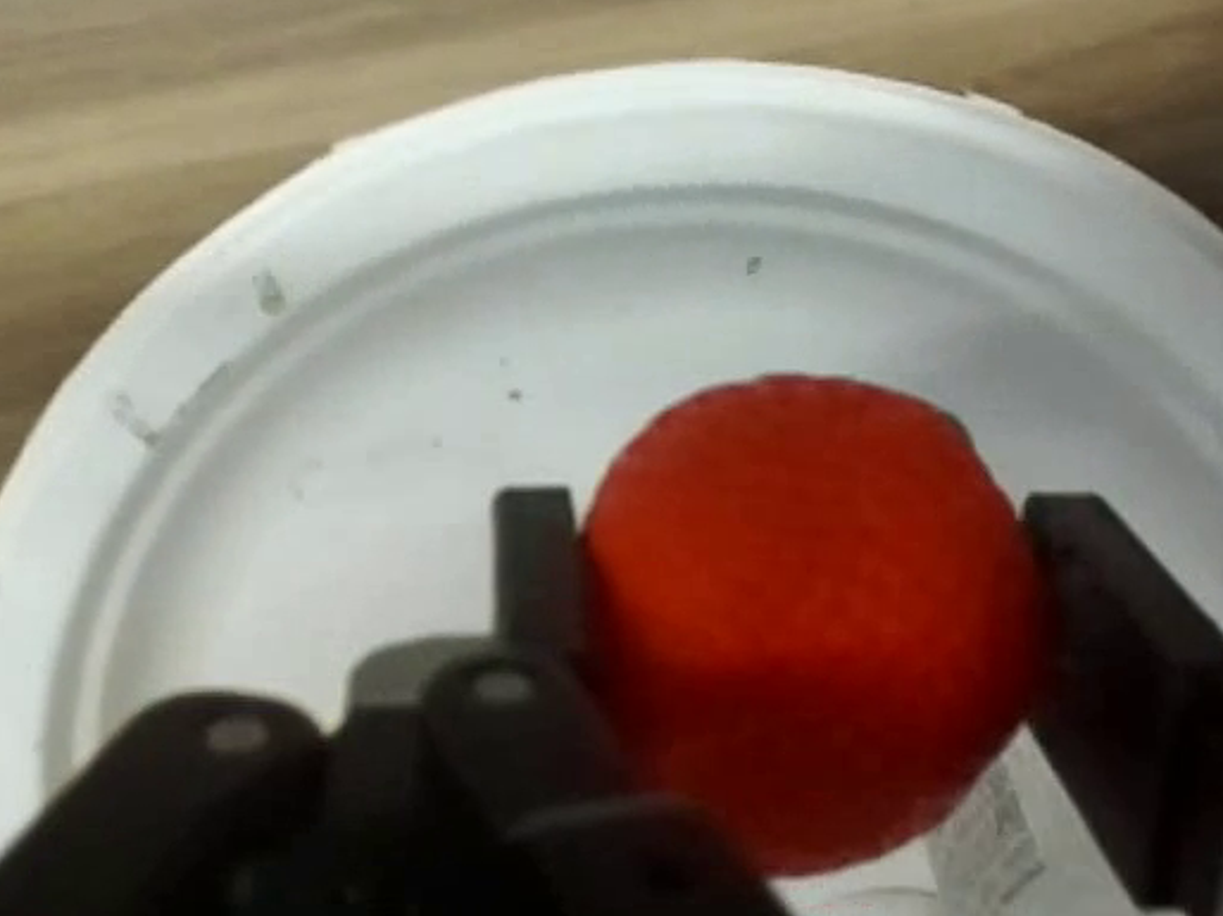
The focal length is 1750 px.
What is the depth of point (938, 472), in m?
0.15
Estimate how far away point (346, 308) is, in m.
0.23
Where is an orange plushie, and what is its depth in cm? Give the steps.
Pixel: (817, 700)
Edges: (695, 396), (927, 830)
Size in pixels = √((927 − 695)² + (830 − 396)²) = 492 px
Actual size ≈ 4.4 cm
Depth = focal length × actual size / size in pixels = 1750 × 4.4 / 492 = 15.7 cm
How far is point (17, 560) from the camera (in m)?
0.24
